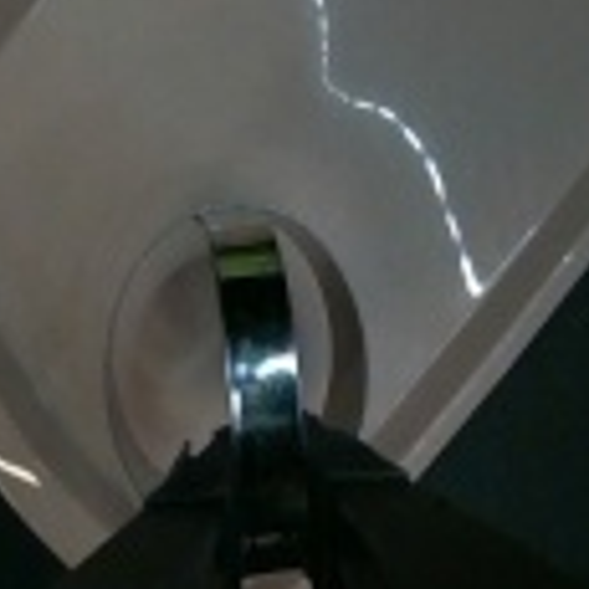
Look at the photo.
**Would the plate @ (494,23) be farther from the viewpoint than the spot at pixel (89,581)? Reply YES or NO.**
YES

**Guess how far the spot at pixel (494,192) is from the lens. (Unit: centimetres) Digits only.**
23

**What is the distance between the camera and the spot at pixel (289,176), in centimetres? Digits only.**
22

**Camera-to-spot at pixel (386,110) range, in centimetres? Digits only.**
22

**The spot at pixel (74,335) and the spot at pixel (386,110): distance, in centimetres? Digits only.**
10

